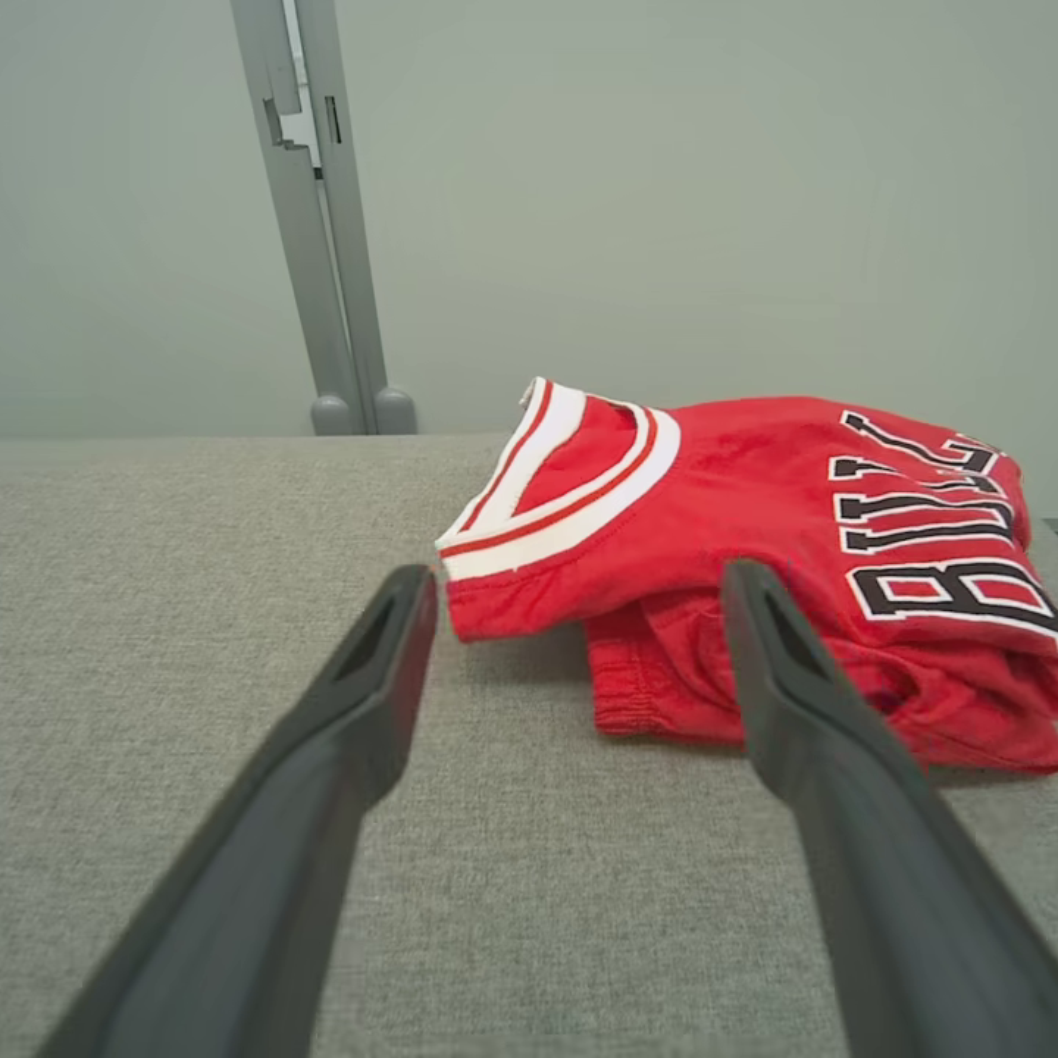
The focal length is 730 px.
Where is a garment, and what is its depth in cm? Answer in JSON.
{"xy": [850, 494], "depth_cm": 25.8}
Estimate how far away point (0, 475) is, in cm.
37.0
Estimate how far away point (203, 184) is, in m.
0.607
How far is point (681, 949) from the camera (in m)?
0.186
